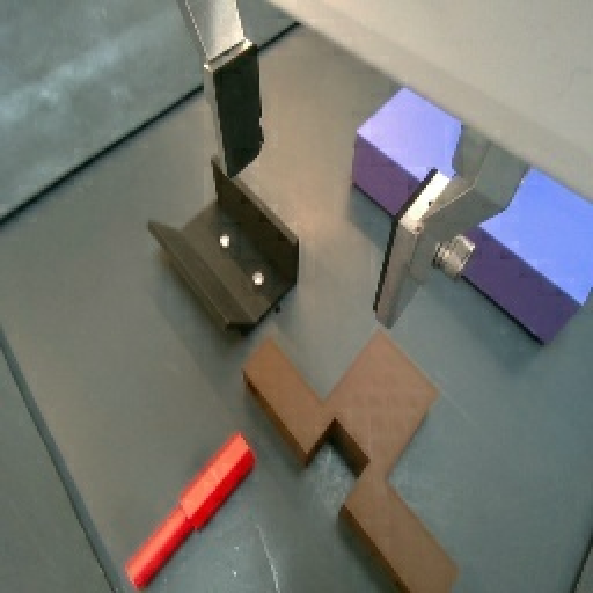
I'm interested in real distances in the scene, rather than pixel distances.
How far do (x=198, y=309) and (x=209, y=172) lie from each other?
144 millimetres

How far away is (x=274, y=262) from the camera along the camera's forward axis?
0.36 metres

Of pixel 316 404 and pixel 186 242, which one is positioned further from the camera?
pixel 186 242

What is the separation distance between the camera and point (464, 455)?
28.8cm

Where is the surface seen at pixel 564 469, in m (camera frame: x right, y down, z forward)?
(0.217, 0.103, 0.283)

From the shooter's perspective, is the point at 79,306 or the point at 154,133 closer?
the point at 79,306

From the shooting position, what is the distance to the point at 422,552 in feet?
0.76

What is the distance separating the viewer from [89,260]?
0.37 metres

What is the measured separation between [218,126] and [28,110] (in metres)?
0.37

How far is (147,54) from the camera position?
0.45 metres

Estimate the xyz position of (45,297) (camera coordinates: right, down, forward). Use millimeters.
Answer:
(-240, 1, 350)

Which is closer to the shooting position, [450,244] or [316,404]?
[450,244]

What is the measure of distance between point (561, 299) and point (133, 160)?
0.45 metres

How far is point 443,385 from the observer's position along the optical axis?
12.32 inches

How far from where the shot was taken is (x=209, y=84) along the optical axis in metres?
0.15

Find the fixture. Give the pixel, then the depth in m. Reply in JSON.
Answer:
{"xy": [232, 260], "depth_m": 0.362}

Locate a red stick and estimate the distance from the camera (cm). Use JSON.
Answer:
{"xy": [191, 510], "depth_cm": 25.3}

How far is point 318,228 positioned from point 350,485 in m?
0.20

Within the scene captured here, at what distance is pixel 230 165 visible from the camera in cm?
16.6
